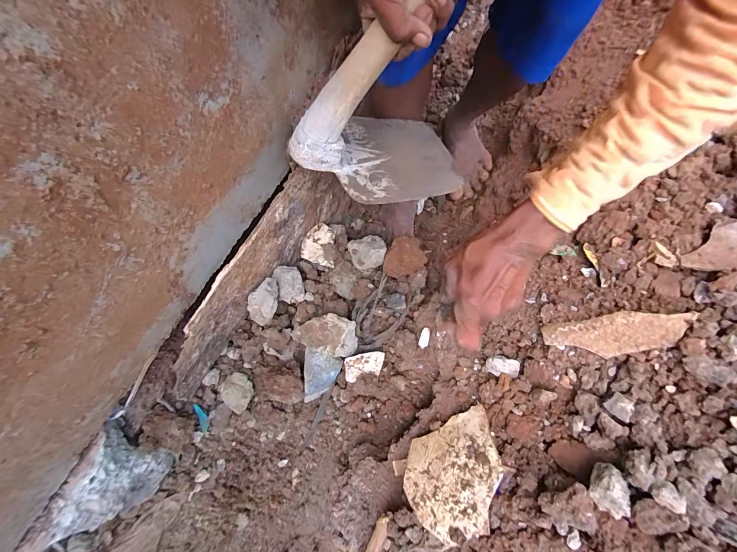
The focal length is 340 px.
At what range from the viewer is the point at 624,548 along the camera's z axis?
31.3 centimetres

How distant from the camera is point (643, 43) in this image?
0.618 metres

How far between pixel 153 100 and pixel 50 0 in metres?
0.093

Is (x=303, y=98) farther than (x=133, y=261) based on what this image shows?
Yes

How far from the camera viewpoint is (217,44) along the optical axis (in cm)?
34.1

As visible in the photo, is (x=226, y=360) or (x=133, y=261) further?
(x=226, y=360)

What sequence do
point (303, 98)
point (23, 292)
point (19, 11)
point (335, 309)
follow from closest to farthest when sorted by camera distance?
point (19, 11) → point (23, 292) → point (303, 98) → point (335, 309)

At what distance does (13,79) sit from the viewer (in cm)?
22.2

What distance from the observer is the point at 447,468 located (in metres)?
0.400

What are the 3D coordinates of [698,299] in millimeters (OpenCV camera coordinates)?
(347, 25, 359)

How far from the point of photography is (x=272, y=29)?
397 mm

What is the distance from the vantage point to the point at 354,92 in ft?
1.164

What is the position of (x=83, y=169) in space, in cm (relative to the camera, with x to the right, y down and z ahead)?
(-23.9, -9.0, 28.5)

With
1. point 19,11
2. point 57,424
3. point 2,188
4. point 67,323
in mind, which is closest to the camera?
point 19,11

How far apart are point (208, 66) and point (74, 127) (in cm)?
14.0

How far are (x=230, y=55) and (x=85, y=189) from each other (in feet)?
0.651

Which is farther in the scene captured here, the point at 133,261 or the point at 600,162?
the point at 133,261

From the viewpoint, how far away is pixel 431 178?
0.508 m

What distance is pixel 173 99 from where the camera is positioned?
1.074 feet

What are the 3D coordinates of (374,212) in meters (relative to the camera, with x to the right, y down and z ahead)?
(0.013, -0.145, 0.776)

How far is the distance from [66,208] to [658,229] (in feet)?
2.019

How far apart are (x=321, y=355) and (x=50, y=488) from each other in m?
0.391

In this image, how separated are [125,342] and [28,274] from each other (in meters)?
0.161
